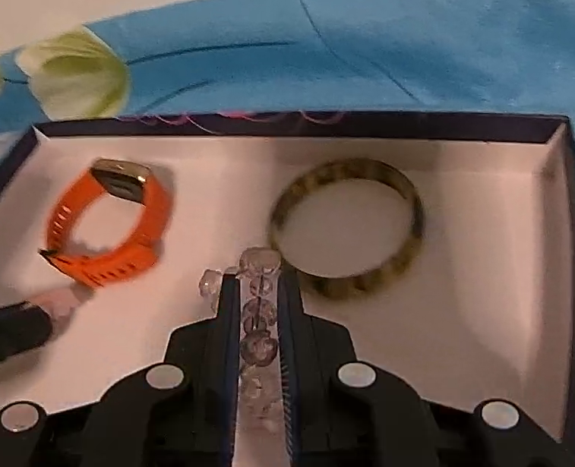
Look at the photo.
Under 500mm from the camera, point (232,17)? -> yep
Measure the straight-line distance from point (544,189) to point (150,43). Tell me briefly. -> Estimated: 251mm.
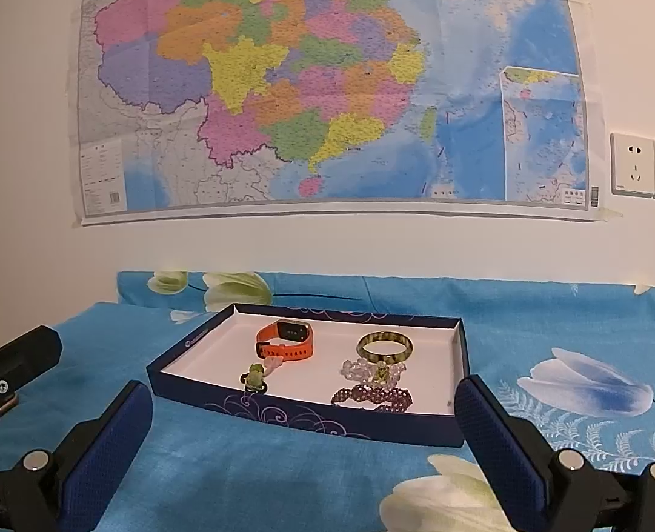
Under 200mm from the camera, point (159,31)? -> nope
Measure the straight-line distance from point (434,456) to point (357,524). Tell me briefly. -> Estimated: 84mm.
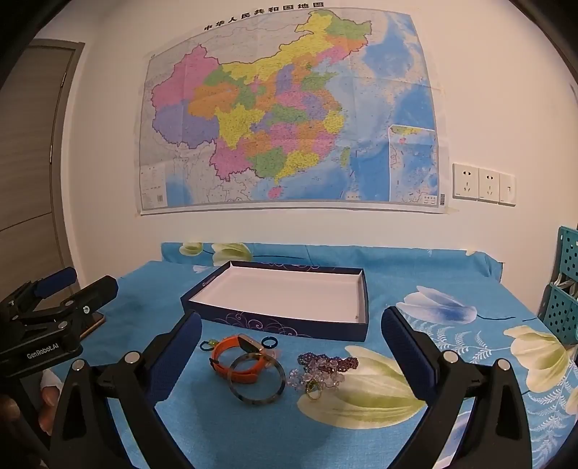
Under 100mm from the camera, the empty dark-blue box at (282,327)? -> nope
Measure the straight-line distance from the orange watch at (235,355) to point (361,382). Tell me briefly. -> Estimated: 159mm.
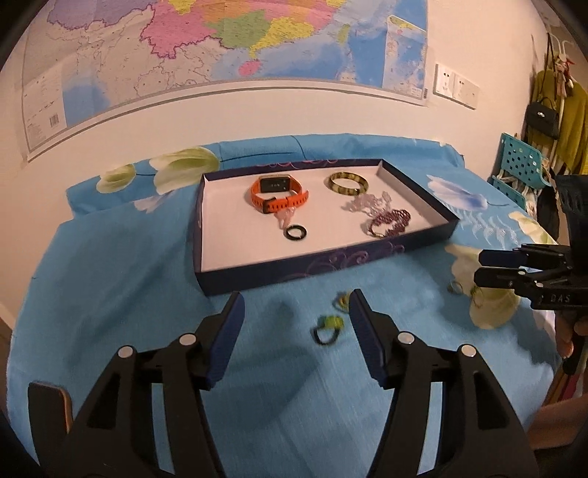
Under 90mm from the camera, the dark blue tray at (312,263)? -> nope
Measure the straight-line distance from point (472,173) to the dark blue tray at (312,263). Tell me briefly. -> Estimated: 584mm.
